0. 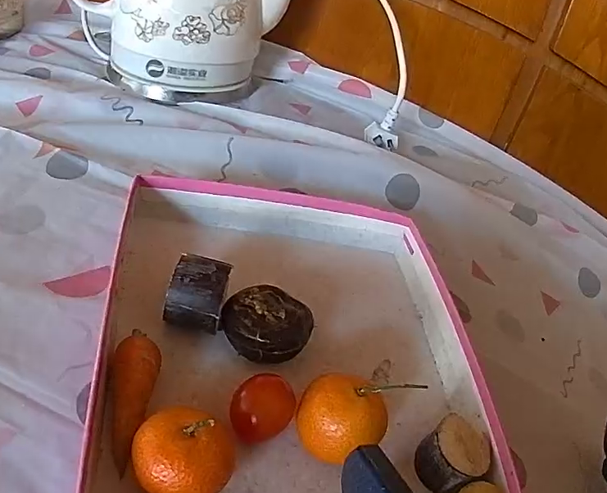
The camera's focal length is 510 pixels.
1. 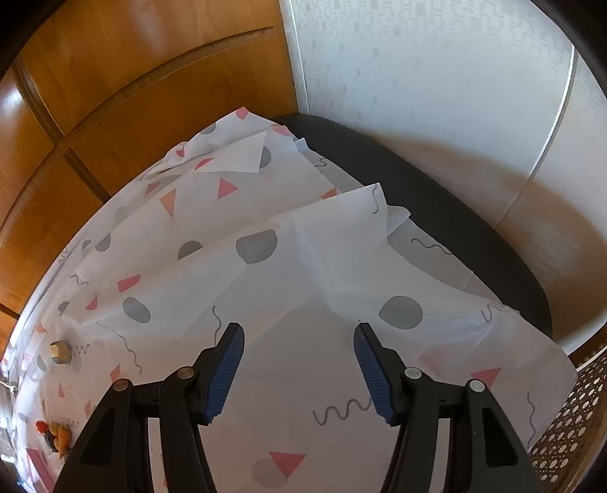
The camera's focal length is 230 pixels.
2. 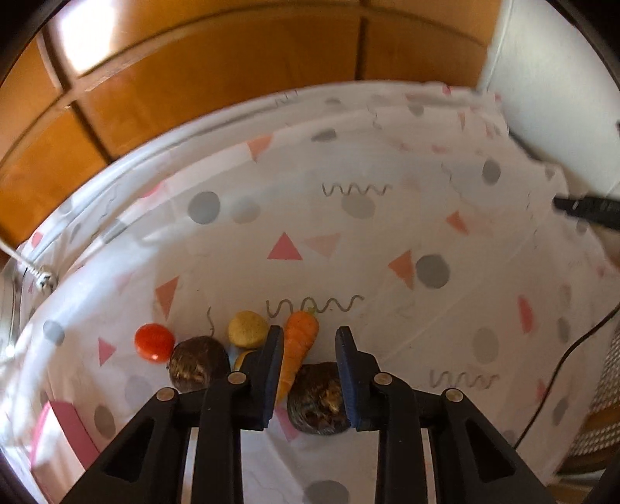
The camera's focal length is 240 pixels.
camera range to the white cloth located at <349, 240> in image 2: 0.19 meters.
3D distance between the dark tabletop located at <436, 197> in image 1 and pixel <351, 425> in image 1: 0.25 meters.
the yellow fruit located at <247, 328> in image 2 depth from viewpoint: 0.14 meters.
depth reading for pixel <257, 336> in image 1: 0.18 meters.
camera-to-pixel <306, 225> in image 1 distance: 0.16 meters.
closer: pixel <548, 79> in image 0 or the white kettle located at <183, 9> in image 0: The white kettle located at <183, 9> in image 0.
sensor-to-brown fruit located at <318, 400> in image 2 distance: 0.12 meters.
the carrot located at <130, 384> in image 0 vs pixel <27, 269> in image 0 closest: The carrot located at <130, 384> in image 0.
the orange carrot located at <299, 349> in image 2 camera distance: 0.14 meters.
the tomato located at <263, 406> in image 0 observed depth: 0.20 meters.
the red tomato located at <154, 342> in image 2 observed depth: 0.13 meters.
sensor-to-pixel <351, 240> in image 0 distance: 0.34 meters.
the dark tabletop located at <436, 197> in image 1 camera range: 0.23 meters.
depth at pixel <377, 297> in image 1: 0.15 meters.
